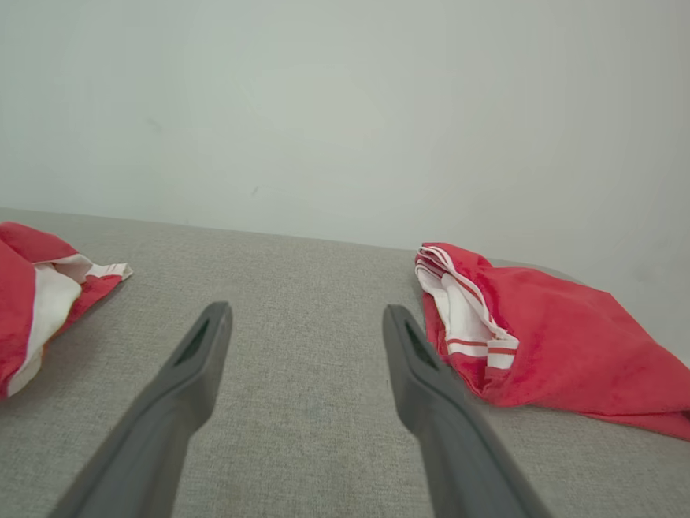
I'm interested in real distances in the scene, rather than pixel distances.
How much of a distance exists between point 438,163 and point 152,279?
0.48 meters

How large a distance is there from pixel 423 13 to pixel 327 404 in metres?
0.55

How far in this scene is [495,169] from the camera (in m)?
0.65

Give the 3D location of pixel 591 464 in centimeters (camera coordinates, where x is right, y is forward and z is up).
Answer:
(14.2, 23.2, -11.9)

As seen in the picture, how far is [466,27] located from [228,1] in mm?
337

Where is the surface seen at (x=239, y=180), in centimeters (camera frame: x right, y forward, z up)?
(-17.8, 63.8, 13.0)

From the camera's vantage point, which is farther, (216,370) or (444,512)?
(216,370)

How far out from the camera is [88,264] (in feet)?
0.85

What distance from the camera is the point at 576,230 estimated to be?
27.63 inches

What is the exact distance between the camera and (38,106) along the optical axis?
569 mm

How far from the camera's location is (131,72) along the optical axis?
556mm

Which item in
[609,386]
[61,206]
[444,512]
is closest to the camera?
[444,512]

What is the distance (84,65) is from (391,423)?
2.151 ft

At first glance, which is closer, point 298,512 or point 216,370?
point 216,370

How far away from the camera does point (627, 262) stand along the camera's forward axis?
73.6cm

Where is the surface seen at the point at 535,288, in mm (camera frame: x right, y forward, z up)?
(154, 330, -24)

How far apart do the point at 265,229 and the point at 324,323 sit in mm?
414

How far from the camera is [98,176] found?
622 millimetres

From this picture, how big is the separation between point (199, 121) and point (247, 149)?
8.5 centimetres

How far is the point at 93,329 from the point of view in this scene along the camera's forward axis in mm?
246

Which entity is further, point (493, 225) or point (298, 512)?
point (493, 225)

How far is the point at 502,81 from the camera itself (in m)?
0.59

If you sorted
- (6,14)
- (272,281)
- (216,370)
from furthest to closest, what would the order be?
(6,14)
(272,281)
(216,370)
